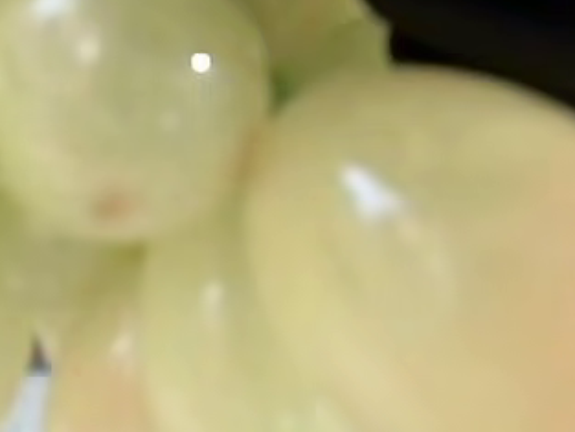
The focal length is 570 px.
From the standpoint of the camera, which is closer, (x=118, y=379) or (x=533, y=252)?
(x=533, y=252)

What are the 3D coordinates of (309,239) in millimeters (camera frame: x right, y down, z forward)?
(3, 3, 70)

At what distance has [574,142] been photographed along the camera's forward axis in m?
0.059

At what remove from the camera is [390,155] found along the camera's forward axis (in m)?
0.064

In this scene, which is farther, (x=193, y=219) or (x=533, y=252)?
(x=193, y=219)

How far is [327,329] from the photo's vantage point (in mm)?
75

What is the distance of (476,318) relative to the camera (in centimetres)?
6.4

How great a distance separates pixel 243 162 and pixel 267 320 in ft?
0.072

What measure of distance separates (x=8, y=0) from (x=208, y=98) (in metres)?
0.030

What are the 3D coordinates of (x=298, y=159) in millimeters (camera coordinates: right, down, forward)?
(1, -7, 70)

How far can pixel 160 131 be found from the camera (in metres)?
0.067

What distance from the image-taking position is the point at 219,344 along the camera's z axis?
8.2 centimetres

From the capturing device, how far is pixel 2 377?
84mm

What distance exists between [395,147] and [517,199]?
0.013m

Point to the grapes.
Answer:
[127,190]

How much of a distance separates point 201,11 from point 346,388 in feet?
0.165

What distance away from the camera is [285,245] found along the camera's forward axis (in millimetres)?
74
